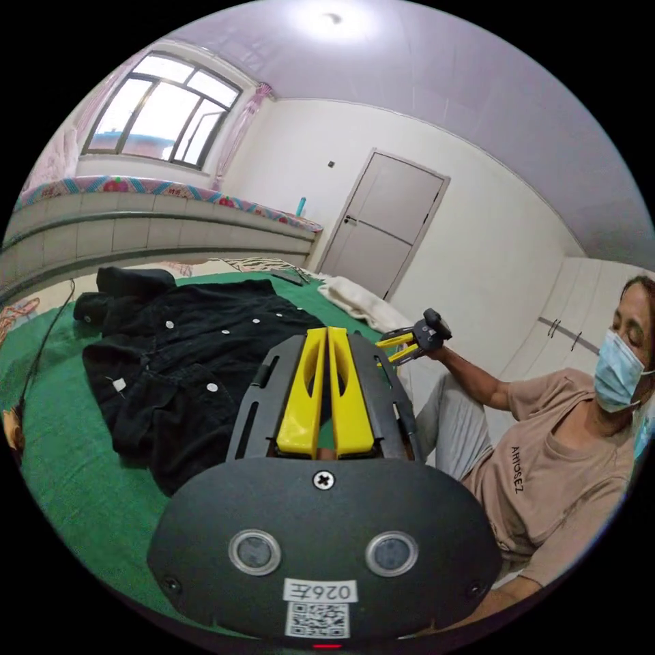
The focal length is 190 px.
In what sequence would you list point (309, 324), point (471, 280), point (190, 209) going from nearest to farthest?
point (309, 324) → point (190, 209) → point (471, 280)

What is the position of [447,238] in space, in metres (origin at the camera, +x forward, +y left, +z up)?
(1.940, -1.448, 1.186)

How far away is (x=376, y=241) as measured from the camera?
226.0cm

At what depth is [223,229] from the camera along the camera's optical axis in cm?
117.0

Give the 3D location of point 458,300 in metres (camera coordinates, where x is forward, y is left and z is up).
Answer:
(2.108, -1.632, 0.432)

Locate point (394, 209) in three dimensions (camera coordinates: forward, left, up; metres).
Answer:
(2.050, -0.809, 1.585)

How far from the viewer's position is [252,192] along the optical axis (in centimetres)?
248.2

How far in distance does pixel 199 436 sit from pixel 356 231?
2.62 m

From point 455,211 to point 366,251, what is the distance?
1.30m

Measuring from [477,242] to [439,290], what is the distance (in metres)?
0.82

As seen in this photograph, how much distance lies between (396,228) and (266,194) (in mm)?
2049

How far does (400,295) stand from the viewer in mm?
2363

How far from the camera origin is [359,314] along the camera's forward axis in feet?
2.96

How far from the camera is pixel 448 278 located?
6.823 ft

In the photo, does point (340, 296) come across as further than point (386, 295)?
No

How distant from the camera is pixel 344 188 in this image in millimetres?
2140

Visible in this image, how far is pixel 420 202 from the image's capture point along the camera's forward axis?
1910mm

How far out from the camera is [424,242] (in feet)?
6.75

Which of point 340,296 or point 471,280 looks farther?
point 471,280

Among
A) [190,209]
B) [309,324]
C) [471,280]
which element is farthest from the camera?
[471,280]

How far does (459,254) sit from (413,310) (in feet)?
3.14

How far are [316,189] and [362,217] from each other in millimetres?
798

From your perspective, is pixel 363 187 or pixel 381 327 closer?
pixel 381 327
